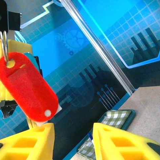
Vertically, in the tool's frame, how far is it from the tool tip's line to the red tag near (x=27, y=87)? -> On the wrist cam picture, the red tag near (x=27, y=87) is away from where the fingers aim, vertically, by 3.7 centimetres up.
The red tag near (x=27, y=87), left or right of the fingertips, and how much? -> Measured sideways from the fingers, the position of the red tag near (x=27, y=87) is 2.6 centimetres to the left.
